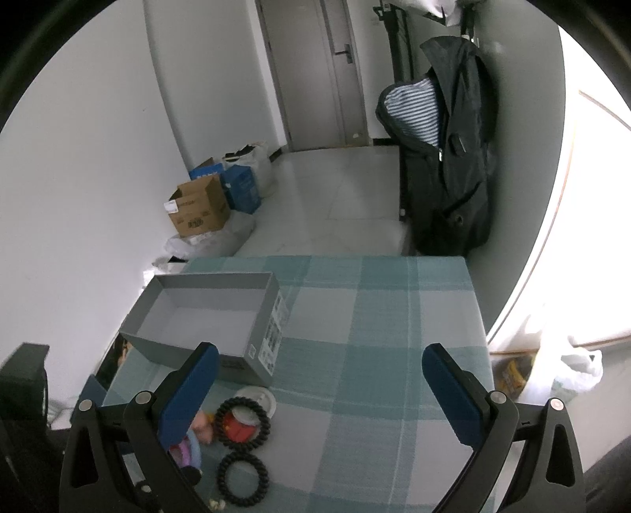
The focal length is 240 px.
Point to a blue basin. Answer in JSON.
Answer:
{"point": null}
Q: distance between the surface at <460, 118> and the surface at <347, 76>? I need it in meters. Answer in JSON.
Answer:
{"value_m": 2.043}
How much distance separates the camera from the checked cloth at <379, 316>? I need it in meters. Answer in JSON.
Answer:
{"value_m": 0.245}
